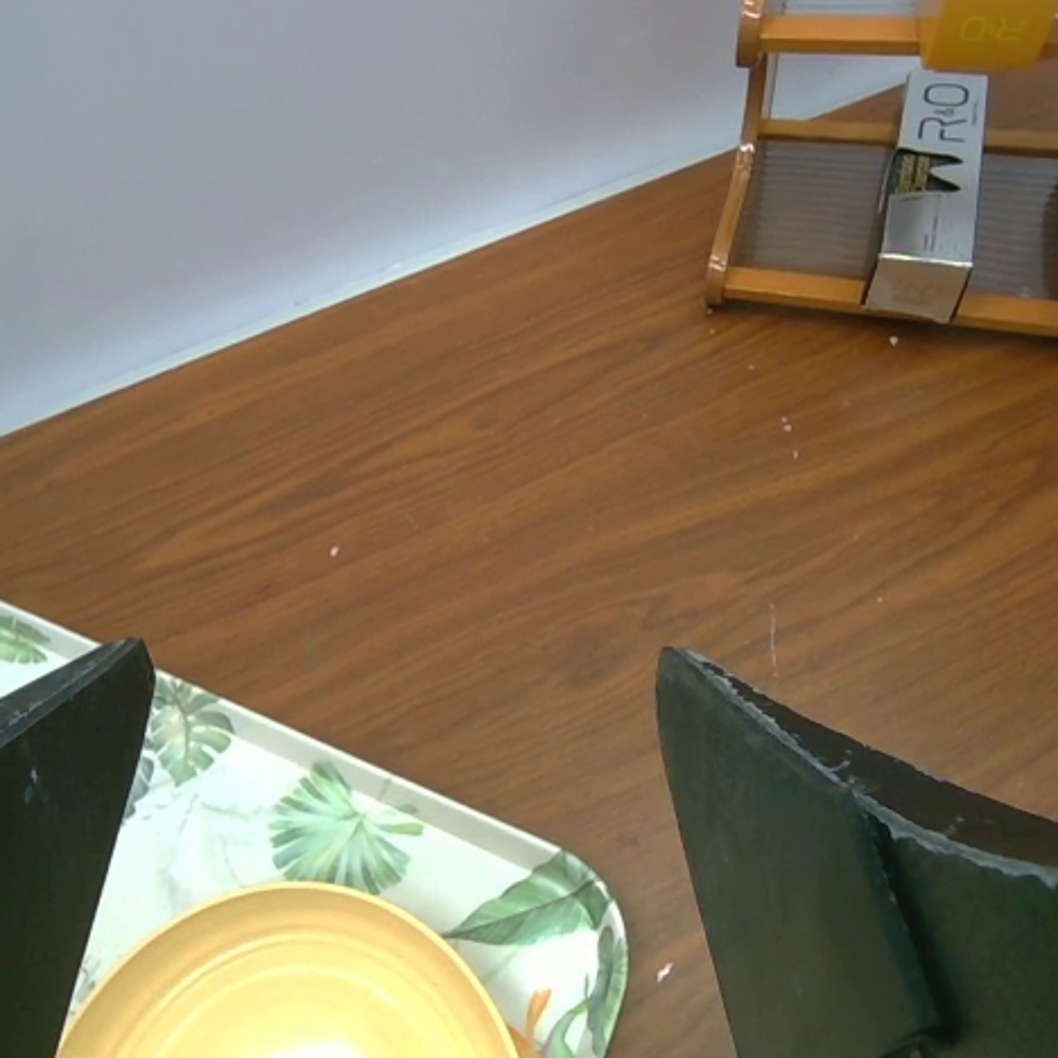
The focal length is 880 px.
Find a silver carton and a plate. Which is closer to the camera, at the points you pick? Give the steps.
Silver carton: pixel (928, 197), depth: about 50.1 cm
Plate: pixel (290, 968), depth: about 36.8 cm
Depths: 36.8 < 50.1
Closer to the camera: plate
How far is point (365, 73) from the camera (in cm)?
56.2
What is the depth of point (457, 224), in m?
0.659
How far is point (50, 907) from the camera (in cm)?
11.1
